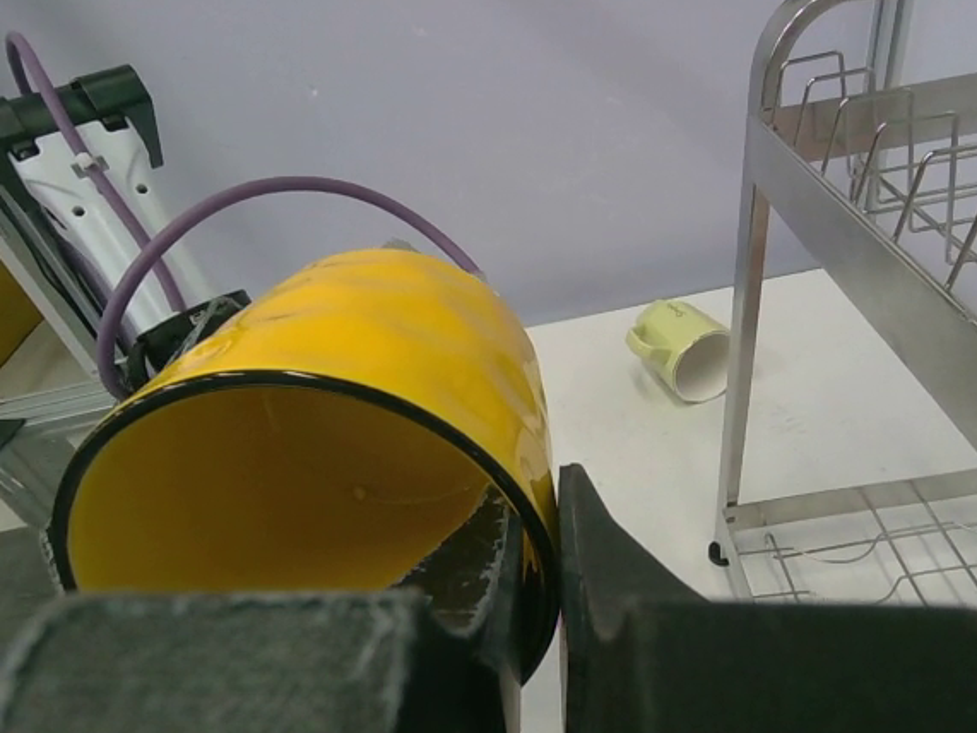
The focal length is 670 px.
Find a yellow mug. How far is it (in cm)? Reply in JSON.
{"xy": [327, 427], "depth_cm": 18.0}
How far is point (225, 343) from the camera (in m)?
0.112
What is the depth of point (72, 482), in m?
0.108
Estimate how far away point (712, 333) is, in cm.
66.1
